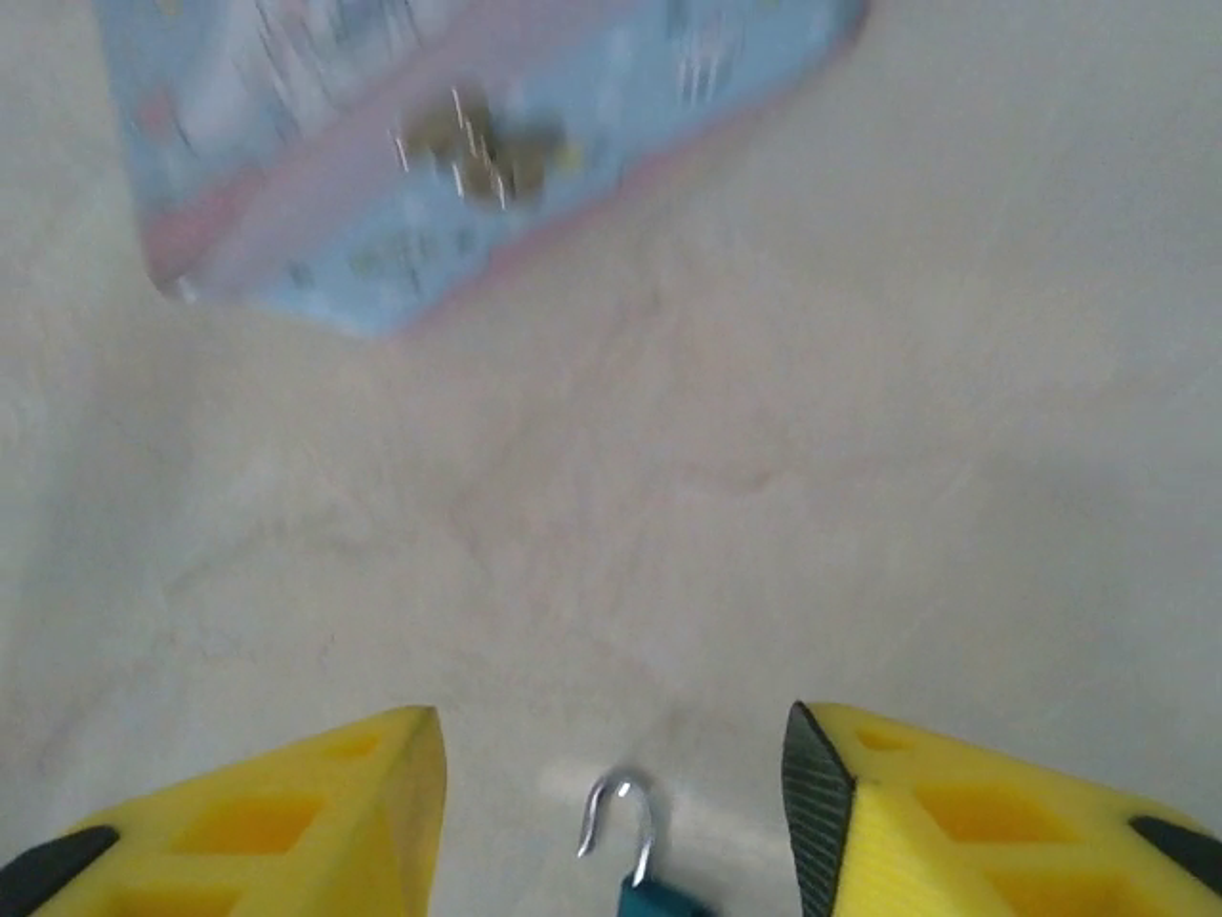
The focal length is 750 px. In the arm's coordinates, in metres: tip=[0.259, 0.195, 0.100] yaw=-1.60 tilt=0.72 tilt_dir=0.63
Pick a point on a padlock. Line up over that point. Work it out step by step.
Padlock: pixel (627, 854)
Spot straight below the gripper: (803, 642)
Error right in the image: about -0.047 m
Error up in the image: about -0.057 m
Image right, in the arm's axes = (cos(yaw), sin(yaw)) = (cos(-1.60), sin(-1.60)) = (-0.029, -1.000)
Image up, in the arm's axes = (-sin(yaw), cos(yaw)) = (1.000, -0.029)
Move = error right * image right + error up * image up = -0.047 * (-0.029, -1.000) + (-0.057) * (1.000, -0.029) = (-0.056, 0.049) m
New position = tip + move = (0.259, 0.195) + (-0.056, 0.049) = (0.203, 0.244) m
Distance to move = sqrt((-0.056)^2 + 0.049^2) = 0.074 m
Lined up before moving (within 0.02 m)? 0.074 >= 0.02, so no
